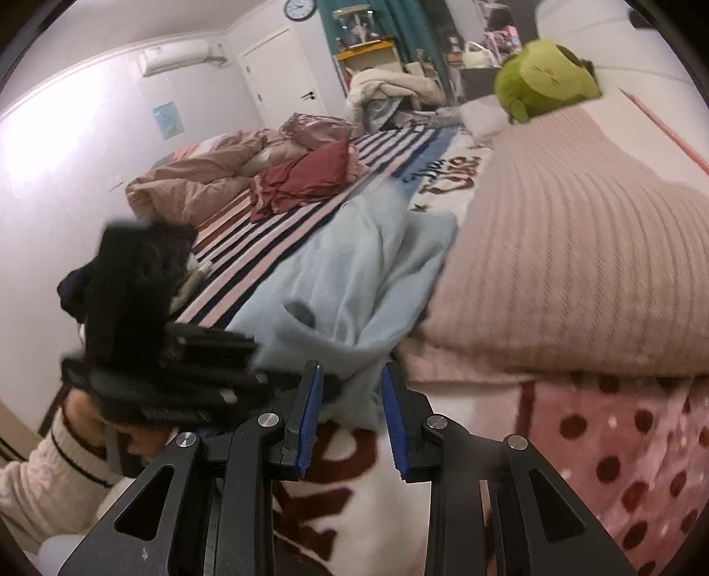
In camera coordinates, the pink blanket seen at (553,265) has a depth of one hundred thirty-one millimetres.
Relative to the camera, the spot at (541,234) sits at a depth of one hundred forty-four millimetres.
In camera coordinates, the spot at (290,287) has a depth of two hundred forty-seven millimetres.
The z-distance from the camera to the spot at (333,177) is five hundred eighty-one millimetres.
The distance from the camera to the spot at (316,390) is ninety-nine millimetres.
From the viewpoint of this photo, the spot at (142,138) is one thousand seven hundred fifteen millimetres away.
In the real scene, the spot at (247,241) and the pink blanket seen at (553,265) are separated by five hundred forty-one millimetres, point to point.
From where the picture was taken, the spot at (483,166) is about four hundred seventy millimetres away.
